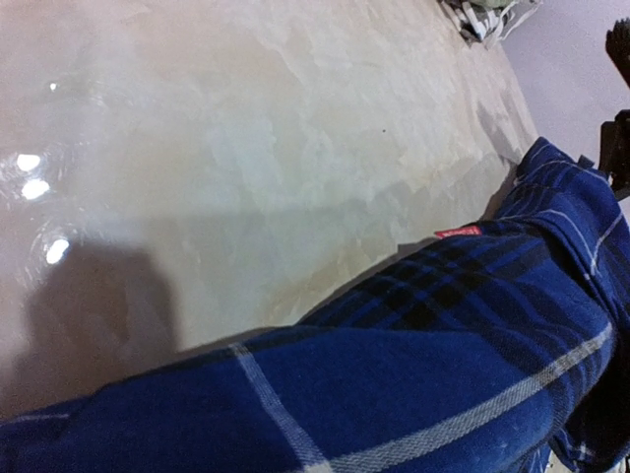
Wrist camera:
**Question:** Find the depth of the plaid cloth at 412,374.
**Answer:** 5.9 centimetres.

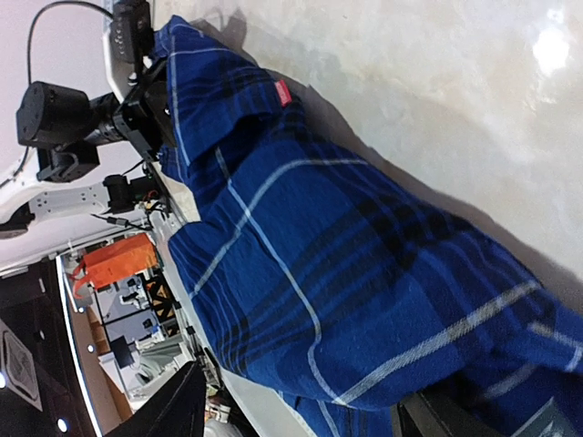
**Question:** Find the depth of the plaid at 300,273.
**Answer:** 15.0 centimetres.

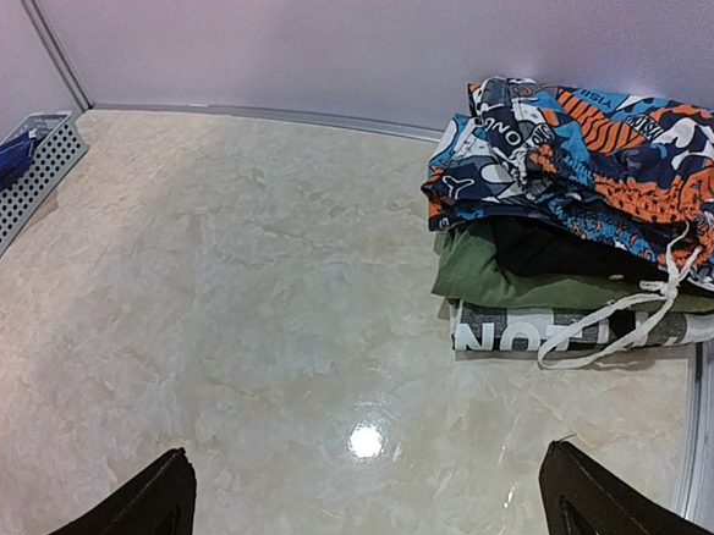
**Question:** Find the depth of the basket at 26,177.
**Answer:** 53.3 centimetres.

